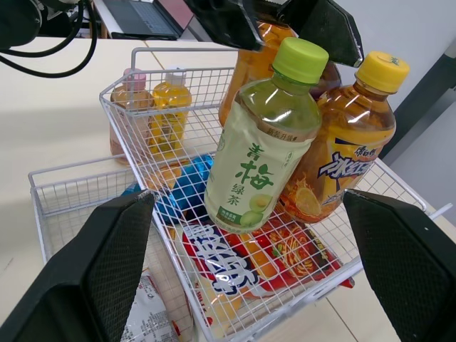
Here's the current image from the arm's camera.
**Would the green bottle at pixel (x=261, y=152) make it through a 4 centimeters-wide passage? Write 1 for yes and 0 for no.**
0

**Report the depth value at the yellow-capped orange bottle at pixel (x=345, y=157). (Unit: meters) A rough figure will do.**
About 0.20 meters.

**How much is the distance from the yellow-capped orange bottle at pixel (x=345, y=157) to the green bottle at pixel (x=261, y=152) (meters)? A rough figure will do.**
About 0.07 meters.

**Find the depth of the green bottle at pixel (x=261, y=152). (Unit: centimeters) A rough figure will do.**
About 18 centimeters.

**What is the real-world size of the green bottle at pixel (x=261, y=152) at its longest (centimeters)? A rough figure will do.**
About 15 centimeters.

